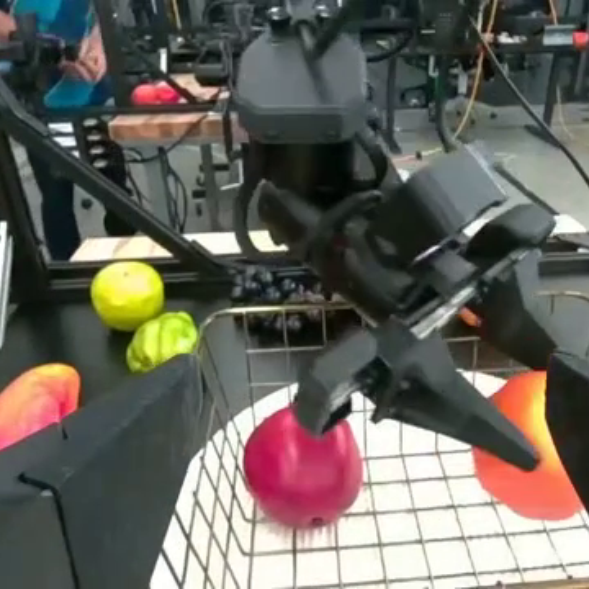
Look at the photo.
Is the breadth of the fruit at x=128, y=280 smaller than 4 cm? Reply YES or NO.
NO

